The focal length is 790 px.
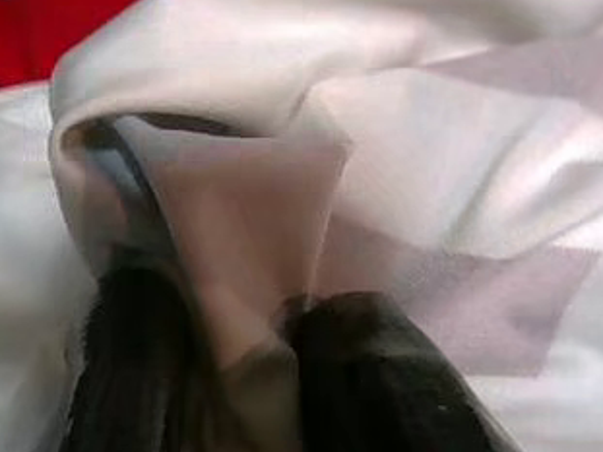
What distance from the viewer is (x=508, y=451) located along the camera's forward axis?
67 millimetres

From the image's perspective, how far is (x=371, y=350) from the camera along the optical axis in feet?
0.251

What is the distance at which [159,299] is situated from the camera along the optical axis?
7.9 centimetres

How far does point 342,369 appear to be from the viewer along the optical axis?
76mm

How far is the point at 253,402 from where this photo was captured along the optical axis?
0.083m

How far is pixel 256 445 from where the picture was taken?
0.084 meters

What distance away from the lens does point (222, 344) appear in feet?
0.272

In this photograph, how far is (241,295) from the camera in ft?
0.277
